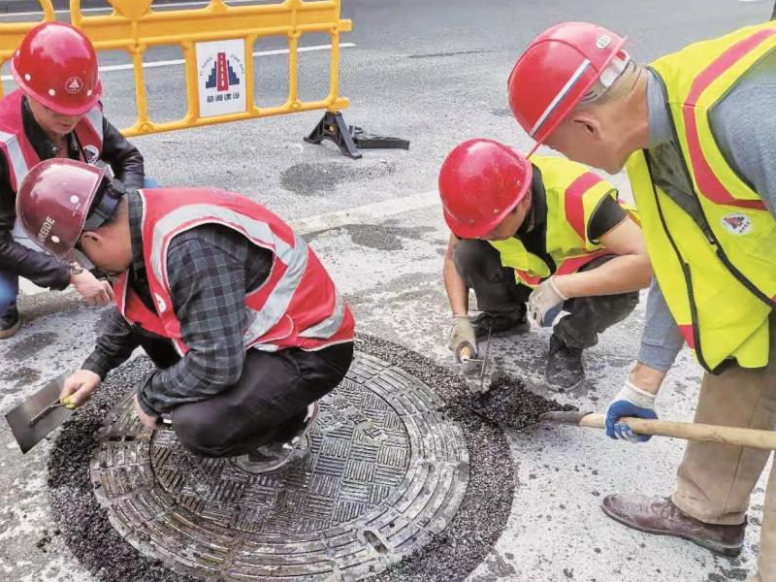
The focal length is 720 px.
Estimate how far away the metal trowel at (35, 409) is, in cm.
248.6
